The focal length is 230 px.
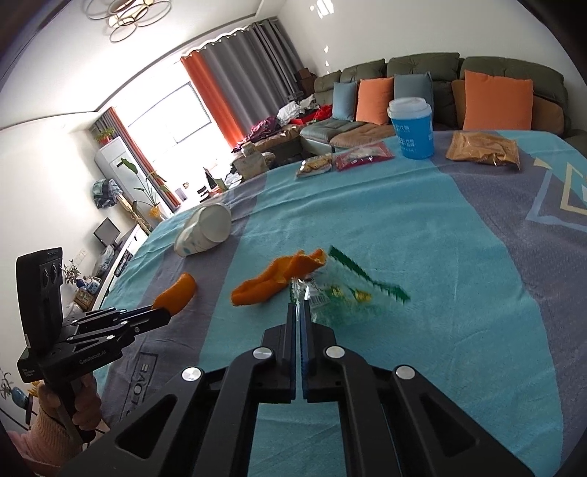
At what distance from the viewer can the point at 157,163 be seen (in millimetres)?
3270

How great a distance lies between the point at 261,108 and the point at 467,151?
3803 mm

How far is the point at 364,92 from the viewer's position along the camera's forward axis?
1436mm

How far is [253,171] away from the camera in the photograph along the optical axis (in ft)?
3.722

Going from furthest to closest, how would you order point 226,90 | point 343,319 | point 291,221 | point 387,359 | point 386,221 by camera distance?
point 226,90 > point 291,221 > point 386,221 > point 343,319 > point 387,359

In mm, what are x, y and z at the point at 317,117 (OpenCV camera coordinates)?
(235, -1529, 2186)

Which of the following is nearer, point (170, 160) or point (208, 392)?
point (208, 392)

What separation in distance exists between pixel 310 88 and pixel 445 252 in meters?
3.691

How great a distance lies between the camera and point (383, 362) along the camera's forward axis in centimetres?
11.3

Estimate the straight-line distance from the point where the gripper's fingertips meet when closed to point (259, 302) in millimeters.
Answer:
67

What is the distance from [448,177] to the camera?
199 millimetres

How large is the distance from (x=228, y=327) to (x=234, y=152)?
114.42 inches

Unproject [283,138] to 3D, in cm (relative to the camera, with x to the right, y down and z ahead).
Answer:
(-13.3, -125.3, 221.4)

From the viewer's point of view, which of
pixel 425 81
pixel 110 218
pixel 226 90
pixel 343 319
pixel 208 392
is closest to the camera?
pixel 208 392

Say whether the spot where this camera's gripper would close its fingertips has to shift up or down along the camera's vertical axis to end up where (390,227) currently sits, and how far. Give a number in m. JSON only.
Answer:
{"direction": "up", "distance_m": 0.060}

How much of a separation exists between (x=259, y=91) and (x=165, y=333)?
3.915 meters

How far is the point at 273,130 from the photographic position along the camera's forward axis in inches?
101.96

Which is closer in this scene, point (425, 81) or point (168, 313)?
point (168, 313)

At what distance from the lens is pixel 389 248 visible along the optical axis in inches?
6.77

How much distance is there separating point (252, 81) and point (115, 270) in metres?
3.348

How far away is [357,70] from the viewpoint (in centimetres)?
158.8

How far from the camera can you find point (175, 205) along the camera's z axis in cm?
355.5

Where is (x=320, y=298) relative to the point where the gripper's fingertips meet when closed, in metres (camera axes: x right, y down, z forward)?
(0.014, -0.010, 0.005)

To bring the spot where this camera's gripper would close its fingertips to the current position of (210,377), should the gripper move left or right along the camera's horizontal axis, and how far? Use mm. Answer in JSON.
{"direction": "left", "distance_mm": 32}

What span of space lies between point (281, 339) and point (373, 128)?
170.6 cm

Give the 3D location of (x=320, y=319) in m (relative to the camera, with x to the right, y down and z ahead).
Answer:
(0.015, 0.041, 0.137)

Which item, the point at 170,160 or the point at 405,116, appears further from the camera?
the point at 170,160
